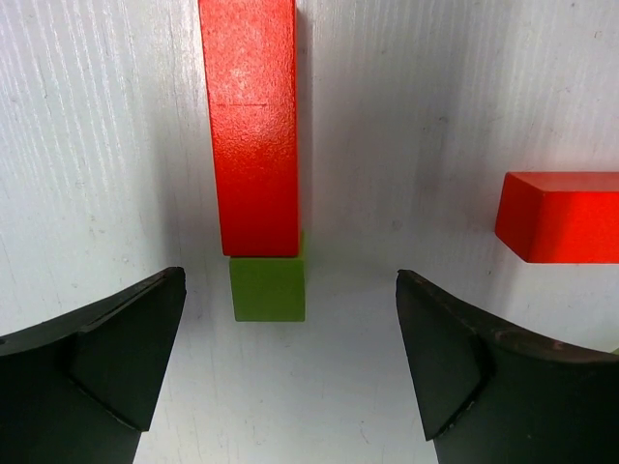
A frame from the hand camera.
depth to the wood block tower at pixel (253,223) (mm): 120
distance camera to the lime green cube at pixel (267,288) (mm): 128
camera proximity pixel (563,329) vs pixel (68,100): pixel (68,100)
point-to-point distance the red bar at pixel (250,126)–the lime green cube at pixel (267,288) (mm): 53
